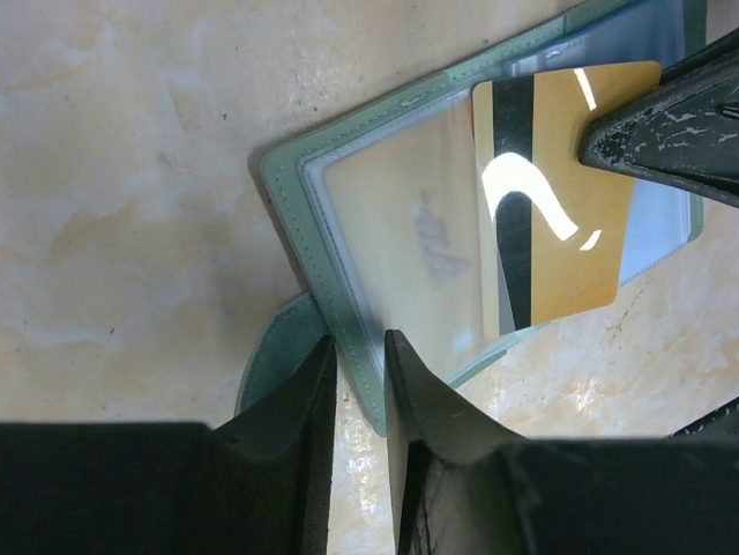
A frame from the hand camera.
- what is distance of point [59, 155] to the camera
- 0.104 m
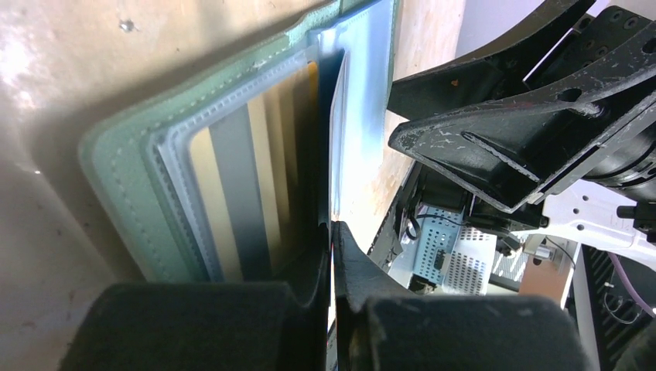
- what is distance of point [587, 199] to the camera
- 0.385 m
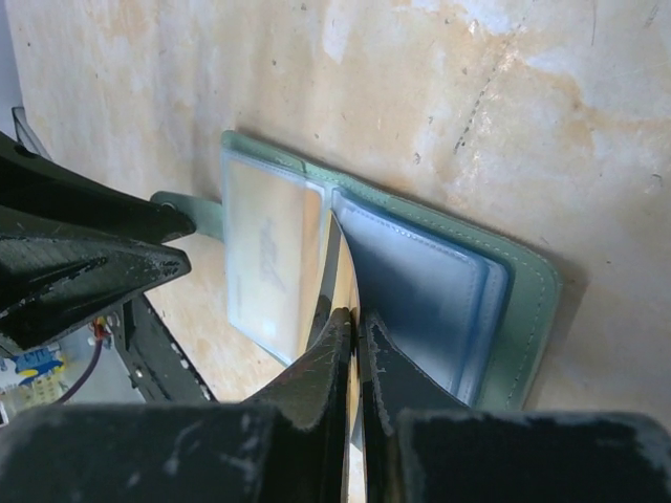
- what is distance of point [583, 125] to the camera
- 0.096 m
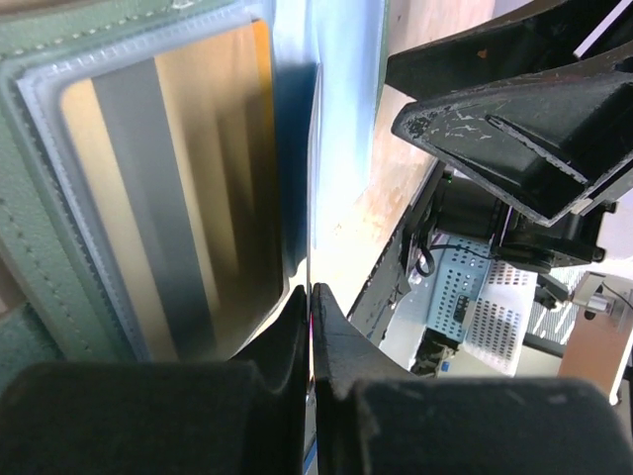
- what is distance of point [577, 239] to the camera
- 0.380 m
